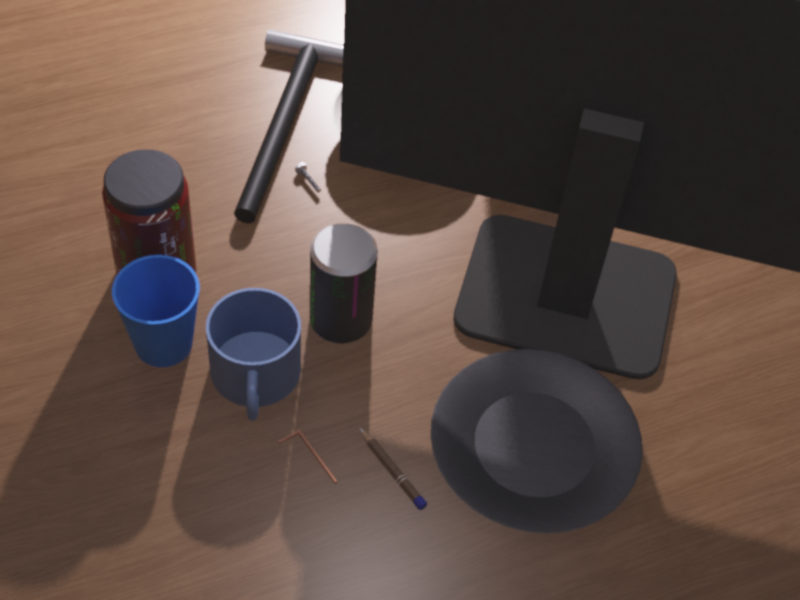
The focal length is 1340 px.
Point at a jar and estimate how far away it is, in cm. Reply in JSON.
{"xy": [147, 208], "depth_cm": 128.0}
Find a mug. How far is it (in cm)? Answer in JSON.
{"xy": [254, 339], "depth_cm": 137.6}
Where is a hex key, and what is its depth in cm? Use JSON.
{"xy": [312, 450], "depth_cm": 130.2}
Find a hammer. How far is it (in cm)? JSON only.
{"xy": [284, 111], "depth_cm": 154.2}
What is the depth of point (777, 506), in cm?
130.0
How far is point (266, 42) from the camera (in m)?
1.62
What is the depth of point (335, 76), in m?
1.62
